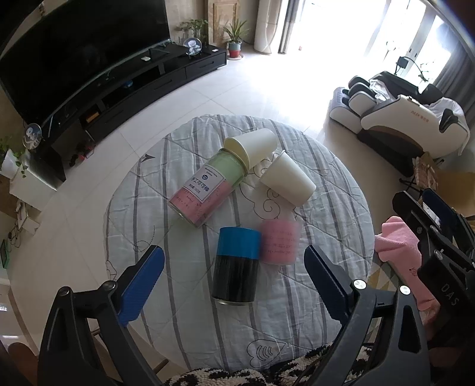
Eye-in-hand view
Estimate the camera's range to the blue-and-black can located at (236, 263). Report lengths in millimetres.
243 millimetres
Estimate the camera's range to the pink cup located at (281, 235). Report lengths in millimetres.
266 millimetres
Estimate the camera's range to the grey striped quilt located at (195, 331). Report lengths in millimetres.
244 millimetres
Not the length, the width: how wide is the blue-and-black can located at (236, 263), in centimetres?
6.4 centimetres
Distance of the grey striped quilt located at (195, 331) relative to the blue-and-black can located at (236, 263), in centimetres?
15.5 centimetres
